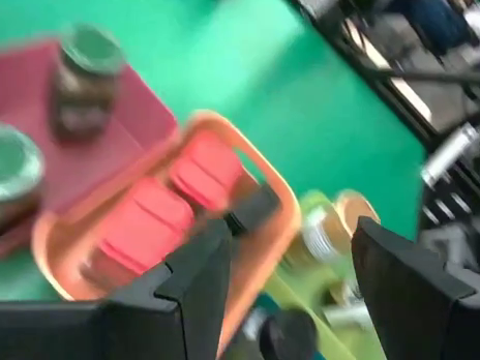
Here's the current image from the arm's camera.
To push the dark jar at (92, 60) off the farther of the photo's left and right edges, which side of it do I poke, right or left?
left
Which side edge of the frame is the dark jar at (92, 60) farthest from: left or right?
right
